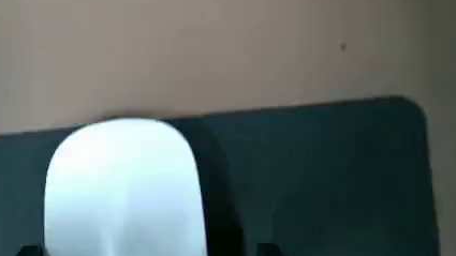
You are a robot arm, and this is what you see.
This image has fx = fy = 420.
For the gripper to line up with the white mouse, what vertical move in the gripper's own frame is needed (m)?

Up 0.016 m.

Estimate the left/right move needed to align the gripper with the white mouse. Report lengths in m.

Left 0.008 m.

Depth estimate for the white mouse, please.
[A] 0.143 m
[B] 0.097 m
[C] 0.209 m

A

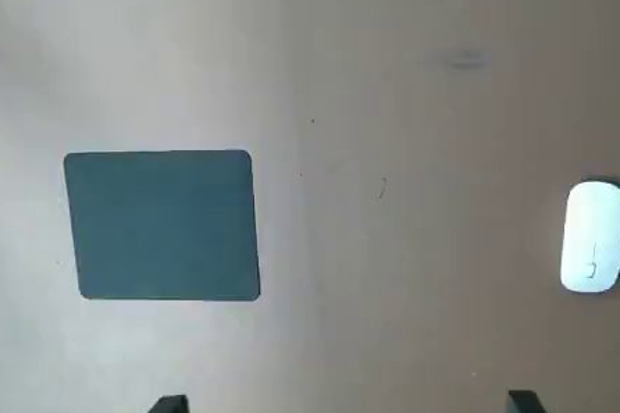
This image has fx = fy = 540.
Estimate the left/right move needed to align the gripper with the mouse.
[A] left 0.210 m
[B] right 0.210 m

B

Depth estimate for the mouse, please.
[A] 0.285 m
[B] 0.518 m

B

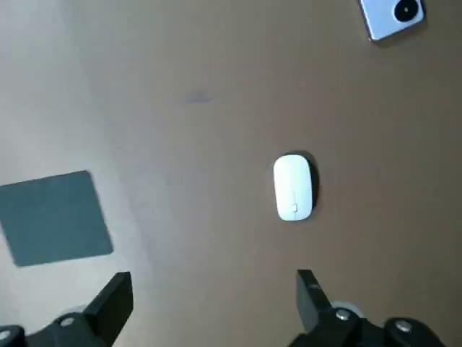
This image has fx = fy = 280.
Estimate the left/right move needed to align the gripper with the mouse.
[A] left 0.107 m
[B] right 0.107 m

B

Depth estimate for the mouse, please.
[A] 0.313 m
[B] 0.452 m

B

